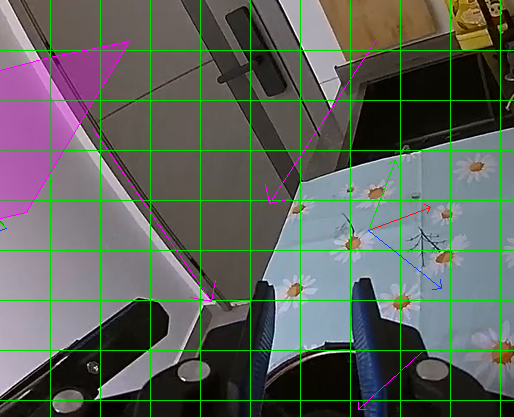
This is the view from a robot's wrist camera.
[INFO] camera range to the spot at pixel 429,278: 0.43 m
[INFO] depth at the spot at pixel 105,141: 1.55 m
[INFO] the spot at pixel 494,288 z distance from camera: 0.36 m
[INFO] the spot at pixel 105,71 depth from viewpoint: 1.35 m
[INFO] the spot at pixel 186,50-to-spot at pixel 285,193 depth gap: 0.24 m
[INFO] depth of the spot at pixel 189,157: 1.48 m
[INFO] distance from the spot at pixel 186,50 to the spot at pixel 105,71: 0.35 m
